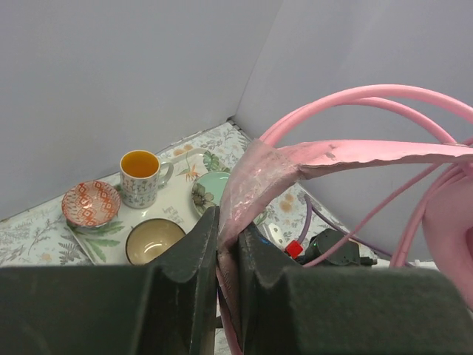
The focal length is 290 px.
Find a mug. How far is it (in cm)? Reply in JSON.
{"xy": [140, 166], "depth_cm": 68.9}
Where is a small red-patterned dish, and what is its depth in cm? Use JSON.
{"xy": [91, 203], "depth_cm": 67.1}
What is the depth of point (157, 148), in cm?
86.6
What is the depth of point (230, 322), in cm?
11.6
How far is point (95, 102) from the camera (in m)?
0.591
